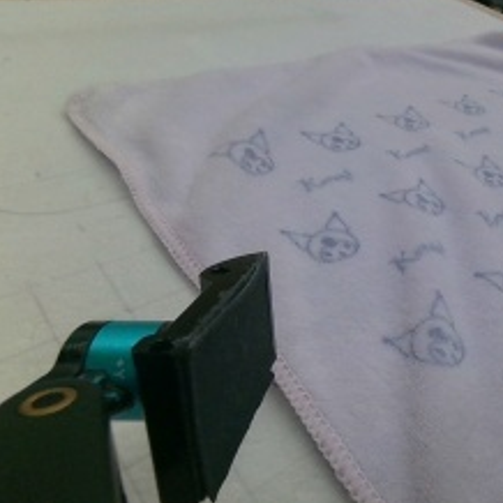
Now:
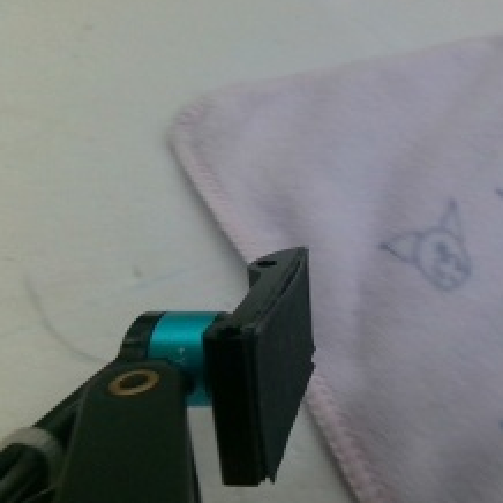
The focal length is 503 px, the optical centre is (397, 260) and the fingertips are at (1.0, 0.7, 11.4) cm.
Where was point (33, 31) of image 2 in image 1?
out of view
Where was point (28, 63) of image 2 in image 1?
out of view
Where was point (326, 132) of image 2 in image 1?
[180, 105]
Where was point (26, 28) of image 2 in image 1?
out of view
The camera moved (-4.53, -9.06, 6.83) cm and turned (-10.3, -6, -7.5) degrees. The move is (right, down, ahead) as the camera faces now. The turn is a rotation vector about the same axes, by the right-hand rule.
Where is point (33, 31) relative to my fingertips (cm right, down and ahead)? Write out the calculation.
Same point in image 1: out of view, so can't triangulate
Depth ≈ 17.5 cm
Right of the camera ≈ -12.8 cm
Down from the camera ≈ -8.1 cm
Offset = (right, down, depth) - fingertips = (-12.8, -8.1, 17.5) - (1.0, 0.7, 11.4) = (-13.8, -8.8, 6.1) cm
Between the fingers? no
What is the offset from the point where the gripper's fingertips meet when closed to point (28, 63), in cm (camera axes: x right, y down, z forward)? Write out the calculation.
Same point in image 1: out of view, so can't triangulate
Depth ≈ 16.5 cm
Right of the camera ≈ -12.2 cm
Down from the camera ≈ -6.6 cm
Offset = (right, down, depth) - fingertips = (-12.2, -6.6, 16.5) - (1.0, 0.7, 11.4) = (-13.2, -7.3, 5.1) cm
Between the fingers? no
